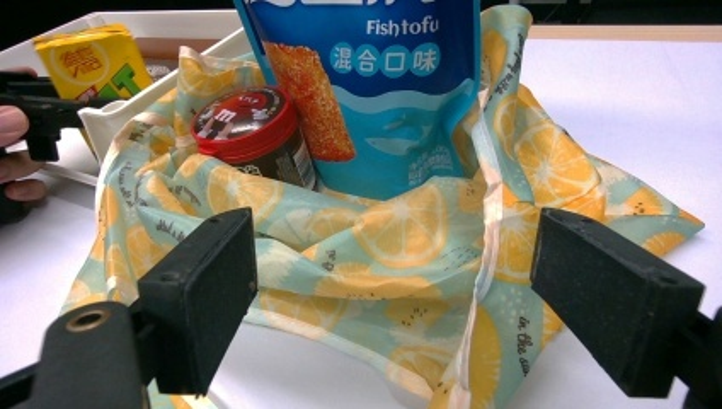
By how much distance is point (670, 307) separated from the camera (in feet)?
0.211

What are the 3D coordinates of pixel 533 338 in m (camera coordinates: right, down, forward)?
(0.067, 0.052, 0.142)

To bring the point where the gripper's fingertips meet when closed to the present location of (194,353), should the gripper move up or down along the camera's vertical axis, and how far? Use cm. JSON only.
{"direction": "down", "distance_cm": 2.1}

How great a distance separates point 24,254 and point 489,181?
0.339 meters

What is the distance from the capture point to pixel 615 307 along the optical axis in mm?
72

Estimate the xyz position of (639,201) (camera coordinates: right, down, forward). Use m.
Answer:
(0.157, -0.001, 0.207)

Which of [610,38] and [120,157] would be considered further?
[610,38]

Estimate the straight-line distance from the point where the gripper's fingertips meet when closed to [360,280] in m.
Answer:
0.044

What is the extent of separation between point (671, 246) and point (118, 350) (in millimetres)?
244

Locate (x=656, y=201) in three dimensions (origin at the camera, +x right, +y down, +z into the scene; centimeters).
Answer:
(16.5, -0.1, 20.5)

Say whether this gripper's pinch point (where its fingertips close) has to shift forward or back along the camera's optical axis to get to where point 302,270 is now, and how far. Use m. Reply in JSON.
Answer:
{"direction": "forward", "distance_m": 0.038}

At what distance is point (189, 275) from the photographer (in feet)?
0.219

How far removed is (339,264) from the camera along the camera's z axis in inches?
6.59

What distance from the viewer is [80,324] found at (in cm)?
6.0

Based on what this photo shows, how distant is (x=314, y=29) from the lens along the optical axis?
199 millimetres

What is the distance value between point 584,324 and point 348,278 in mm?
87

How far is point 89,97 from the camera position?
0.296m

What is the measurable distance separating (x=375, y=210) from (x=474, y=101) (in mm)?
79

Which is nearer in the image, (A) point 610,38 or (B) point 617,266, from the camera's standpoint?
(B) point 617,266

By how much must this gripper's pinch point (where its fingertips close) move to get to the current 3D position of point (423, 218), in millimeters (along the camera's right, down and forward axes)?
(21, 0, 61)

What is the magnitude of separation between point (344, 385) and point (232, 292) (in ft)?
0.383

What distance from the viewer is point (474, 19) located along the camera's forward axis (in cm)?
16.8

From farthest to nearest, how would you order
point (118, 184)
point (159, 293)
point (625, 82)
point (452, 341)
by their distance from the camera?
point (625, 82) → point (118, 184) → point (452, 341) → point (159, 293)

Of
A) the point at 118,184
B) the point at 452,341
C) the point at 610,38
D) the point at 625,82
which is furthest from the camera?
the point at 610,38

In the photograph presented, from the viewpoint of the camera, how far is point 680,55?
329 mm

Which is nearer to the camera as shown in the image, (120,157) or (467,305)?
(467,305)

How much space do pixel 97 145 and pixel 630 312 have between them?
0.318 m
